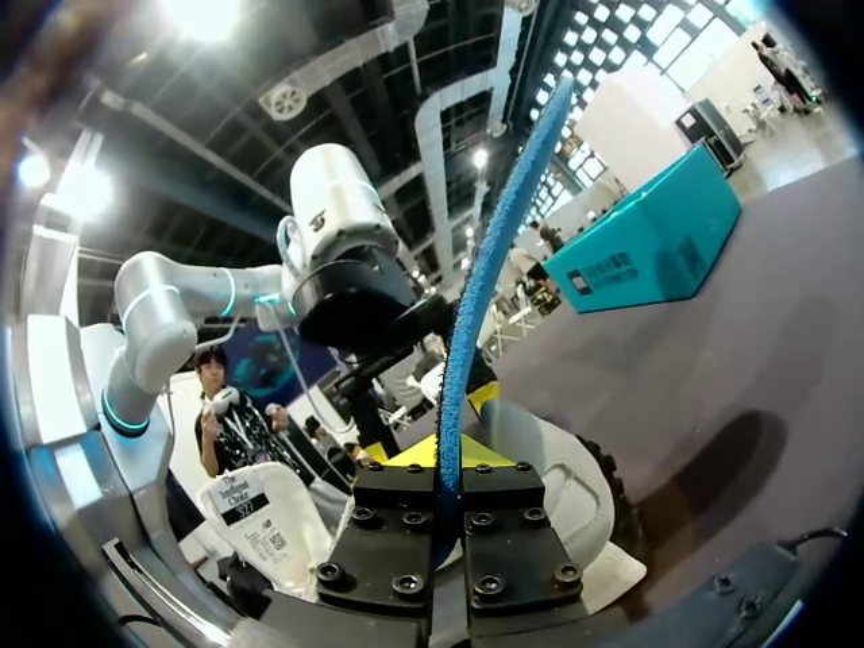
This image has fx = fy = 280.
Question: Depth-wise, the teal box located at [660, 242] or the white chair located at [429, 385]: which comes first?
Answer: the teal box

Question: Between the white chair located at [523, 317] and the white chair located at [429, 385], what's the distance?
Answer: roughly 264.6 cm

